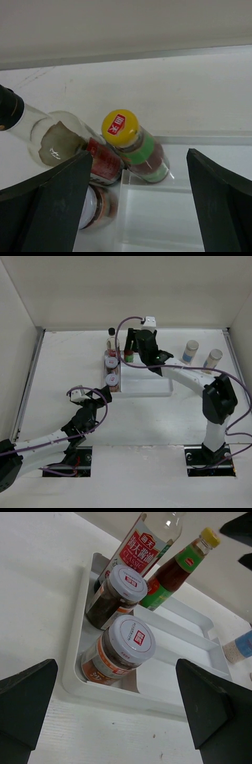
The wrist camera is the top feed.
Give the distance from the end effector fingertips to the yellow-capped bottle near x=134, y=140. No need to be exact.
0.03 metres
